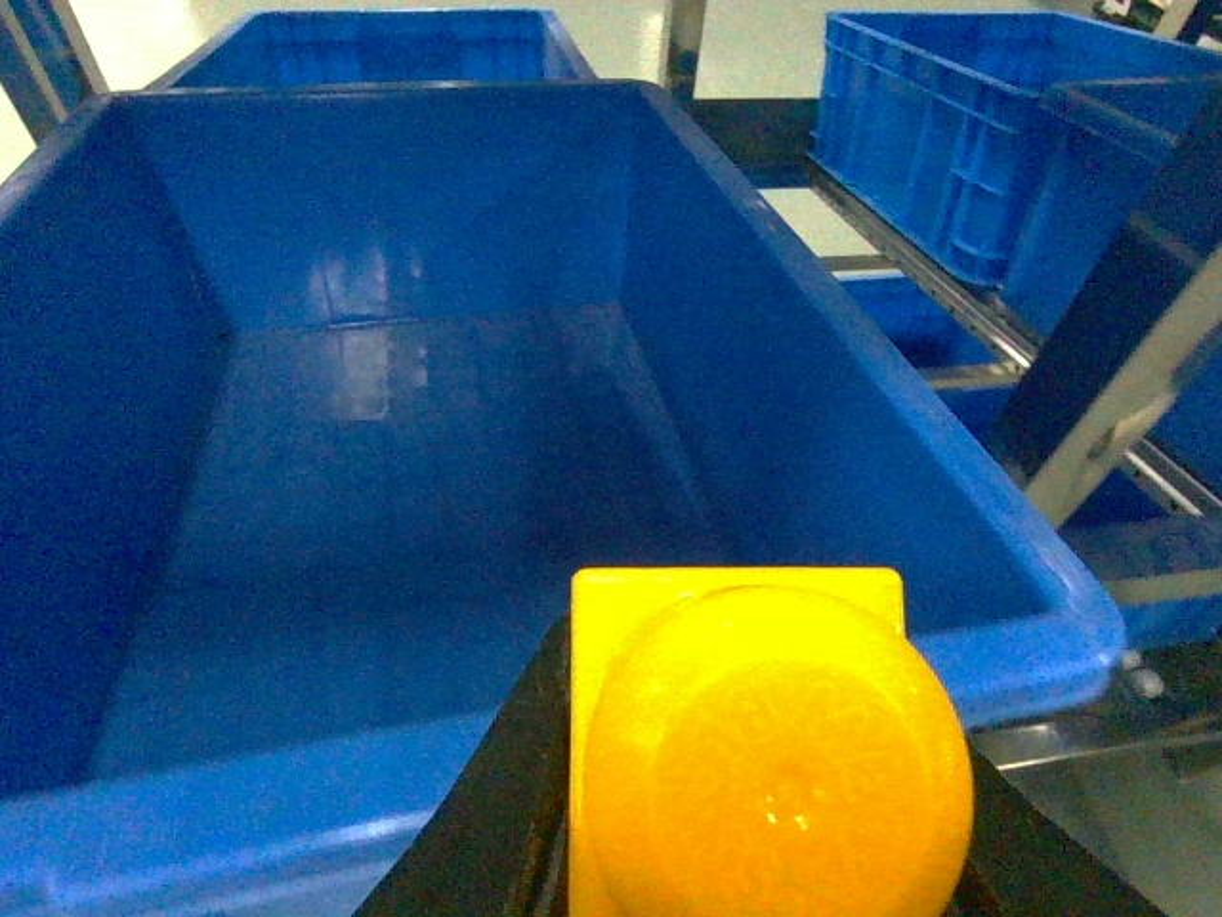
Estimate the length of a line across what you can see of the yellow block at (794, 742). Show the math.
Actual span ≈ 3.4 cm
Endpoints: (571, 742), (963, 742)
Span in pixels = 963 − 571 = 392 px
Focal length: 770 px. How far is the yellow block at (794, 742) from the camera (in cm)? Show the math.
Distance = focal length × actual span ÷ span in pixels = 770 × 3.4 ÷ 392 = 6.7 cm
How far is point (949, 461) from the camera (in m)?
0.23
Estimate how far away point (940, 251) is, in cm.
72.8
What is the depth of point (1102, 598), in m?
0.19
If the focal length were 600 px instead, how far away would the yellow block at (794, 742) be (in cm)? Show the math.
Distance = focal length × actual span ÷ span in pixels = 600 × 3.4 ÷ 392 = 5.2 cm
